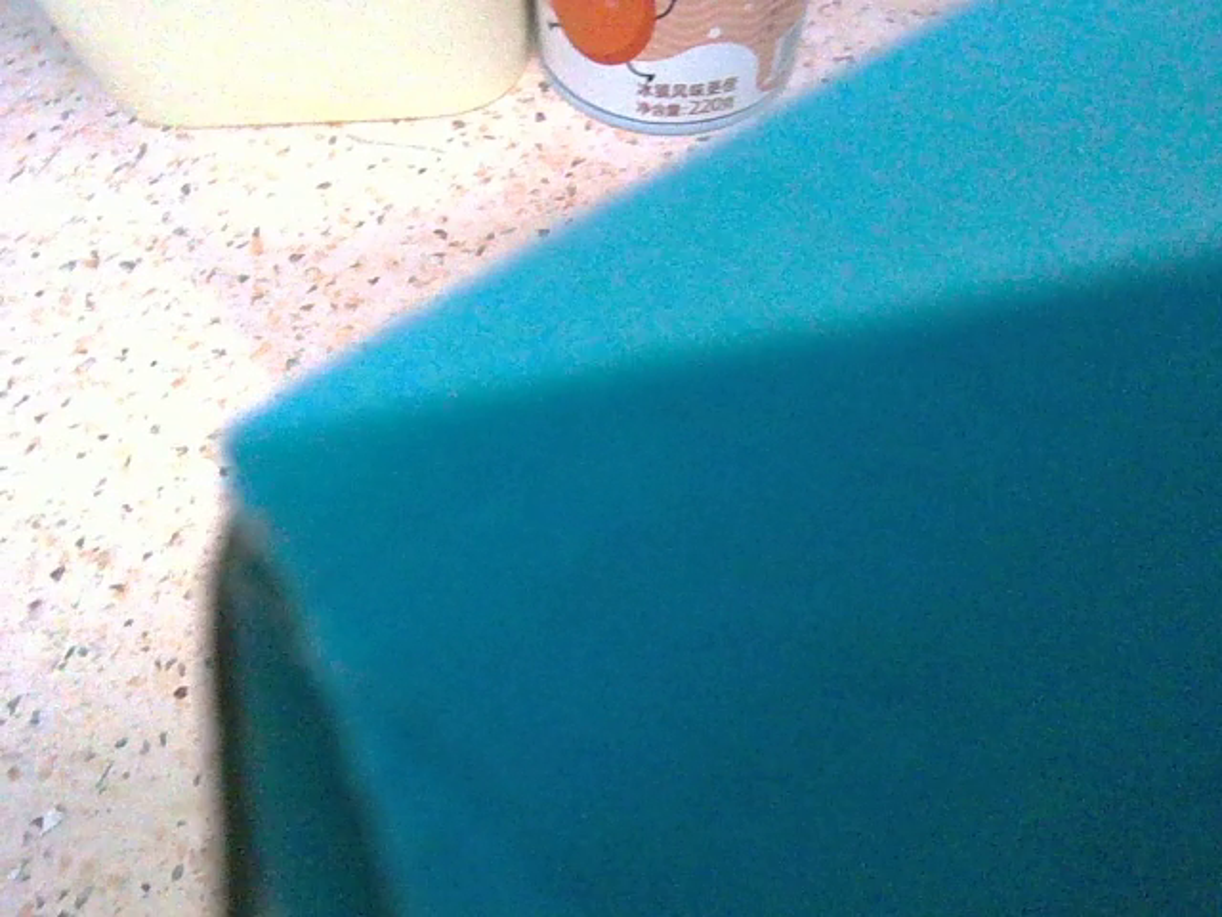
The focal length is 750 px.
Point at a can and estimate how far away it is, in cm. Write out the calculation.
Pixel: (642, 65)
Edges: (545, 66), (793, 66)
Size in the image = 793 - 545 = 248 px
Physical size ≈ 6.6 cm
Distance = focal length × physical size / size in the image = 750 × 6.6 / 248 = 20.0 cm
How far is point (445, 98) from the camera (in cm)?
19.8
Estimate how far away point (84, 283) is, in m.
0.180
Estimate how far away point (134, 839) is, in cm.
12.8
